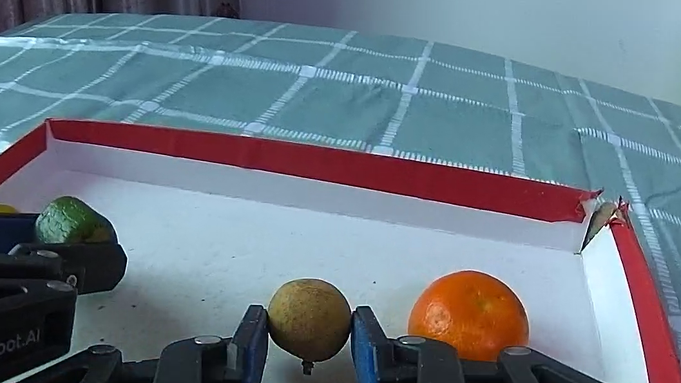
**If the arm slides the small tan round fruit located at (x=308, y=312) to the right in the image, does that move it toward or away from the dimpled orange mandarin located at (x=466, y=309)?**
Toward

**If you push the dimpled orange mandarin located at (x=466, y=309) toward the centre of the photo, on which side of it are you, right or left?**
Right

